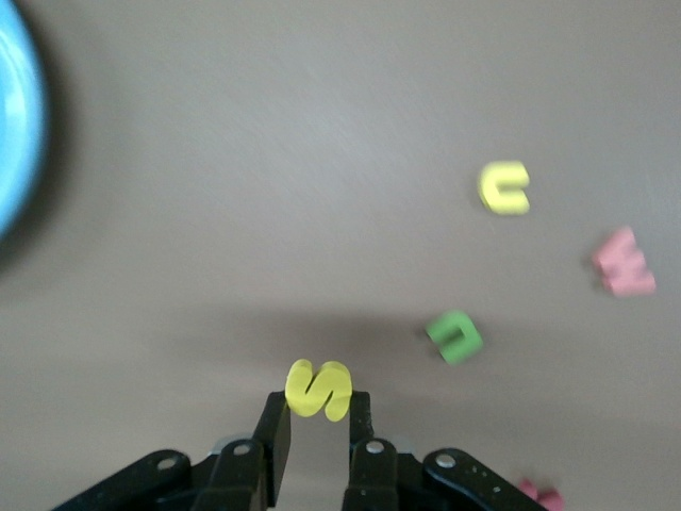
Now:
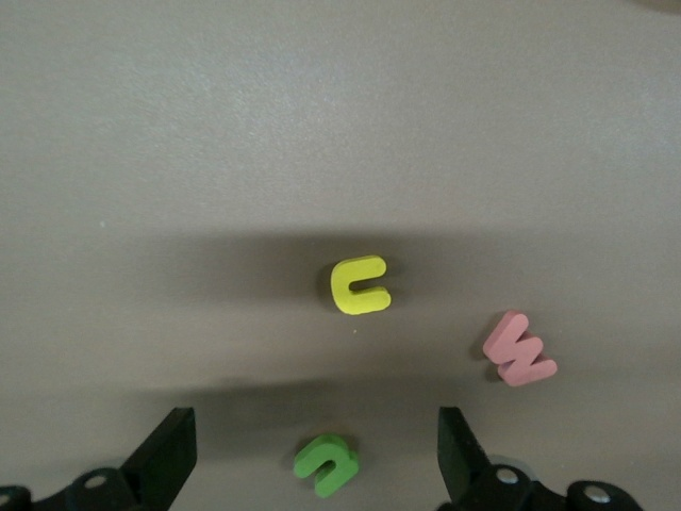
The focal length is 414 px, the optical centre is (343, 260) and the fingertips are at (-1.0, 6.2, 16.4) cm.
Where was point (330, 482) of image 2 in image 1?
[458, 349]
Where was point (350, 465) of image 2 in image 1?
[476, 338]
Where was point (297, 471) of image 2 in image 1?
[430, 333]
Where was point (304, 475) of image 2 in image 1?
[435, 337]
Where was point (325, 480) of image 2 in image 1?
[454, 346]
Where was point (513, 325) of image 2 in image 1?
[623, 237]
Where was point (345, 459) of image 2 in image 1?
[473, 330]
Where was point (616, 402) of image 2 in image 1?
out of view
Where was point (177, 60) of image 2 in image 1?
out of view
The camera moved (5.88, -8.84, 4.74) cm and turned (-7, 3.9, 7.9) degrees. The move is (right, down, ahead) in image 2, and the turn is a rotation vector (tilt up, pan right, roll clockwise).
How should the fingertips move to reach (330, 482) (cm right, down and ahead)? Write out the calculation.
In image 1: (458, 349)
Lens distortion: small
Without the rotation = (458, 349) rotated by (7, -3.9, -7.9) degrees = (434, 282)
Disparity in y = 282 - 482 = -200 px
Pixels from centre = 282 - 260 = 22 px
Depth = (focal length × move down - pixels from centre × move ahead) / disparity = (414 × (-8.84) - 22 × 4.74) / (-200) = (-3659.76 - 104.28) / (-200) = -3764.04 / (-200) = 18.8 cm
Right of the camera = (x - centre x) × depth / focal length = (330 - 343) × 18.8 / 414 = -0.6 cm
Down from the camera = (y - centre y) × depth / focal length = (482 - 260) × 18.8 / 414 = 10.1 cm
From the fingertips = (right, down, depth) - fingertips = (-0.6, 10.1, 18.8) - (-1.0, 6.2, 16.4) = (0.4, 3.9, 2.4) cm
Between the fingers? no
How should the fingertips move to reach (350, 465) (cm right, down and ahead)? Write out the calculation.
In image 1: (476, 338)
Lens distortion: small
Without the rotation = (476, 338) rotated by (7, -3.9, -7.9) degrees = (450, 269)
Disparity in y = 269 - 465 = -196 px
Pixels from centre = 269 - 260 = 9 px
Depth = (focal length × move down - pixels from centre × move ahead) / disparity = (414 × (-8.84) - 9 × 4.74) / (-196) = (-3659.76 - 42.66) / (-196) = -3702.42 / (-196) = 18.9 cm
Right of the camera = (x - centre x) × depth / focal length = (350 - 343) × 18.9 / 414 = 0.3 cm
Down from the camera = (y - centre y) × depth / focal length = (465 - 260) × 18.9 / 414 = 9.4 cm
From the fingertips = (right, down, depth) - fingertips = (0.3, 9.4, 18.9) - (-1.0, 6.2, 16.4) = (1.3, 3.2, 2.5) cm
Between the fingers? no
